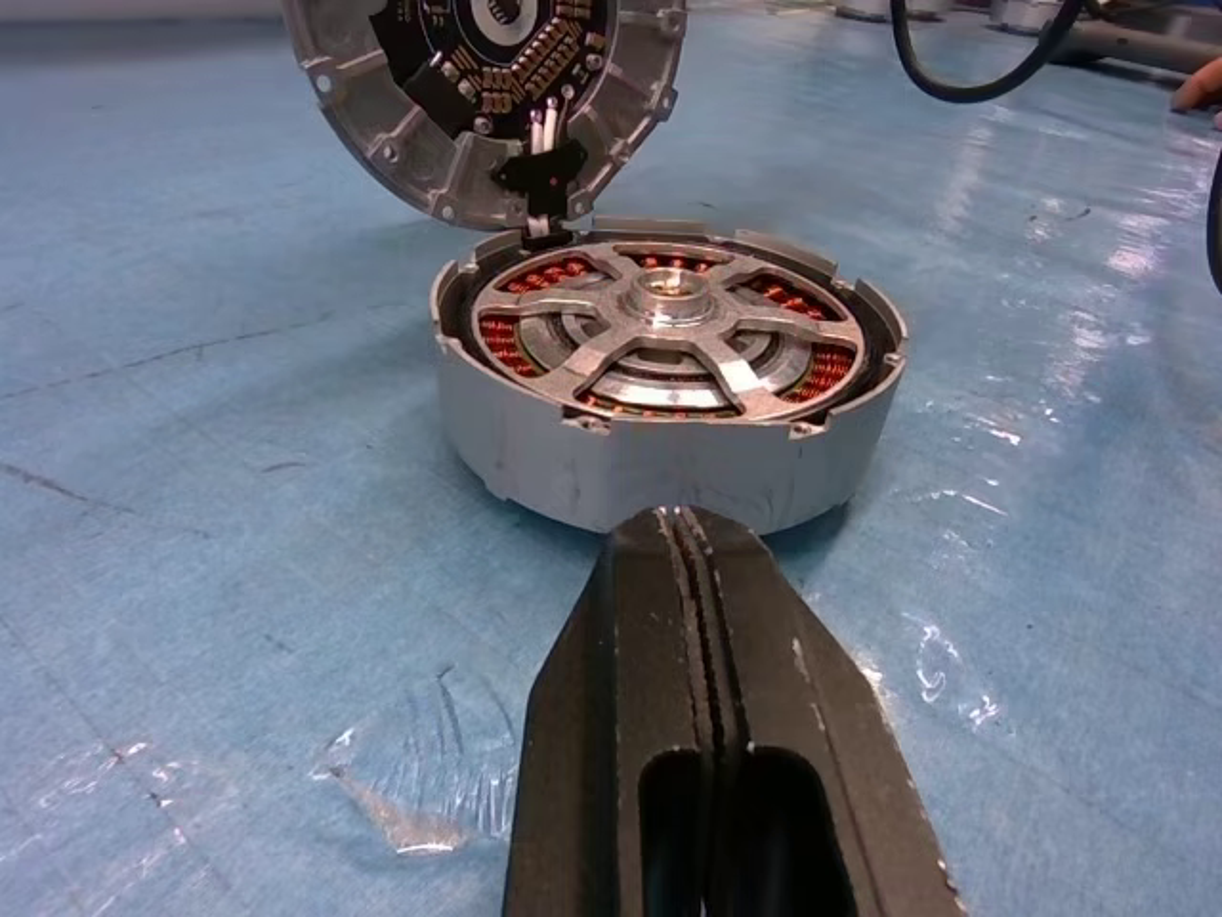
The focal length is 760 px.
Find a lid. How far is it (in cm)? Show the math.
Location: (434, 86)
Edge pixels: (327, 114), (667, 114)
Size in the image = 667 - 327 = 340 px
Real size: about 8.4 cm
Depth = focal length * real size / size in the image = 760 * 8.4 / 340 = 18.8 cm
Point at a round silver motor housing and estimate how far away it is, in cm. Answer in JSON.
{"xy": [587, 467], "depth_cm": 12.5}
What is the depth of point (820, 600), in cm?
13.4
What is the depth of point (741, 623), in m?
0.071
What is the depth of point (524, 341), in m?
0.147
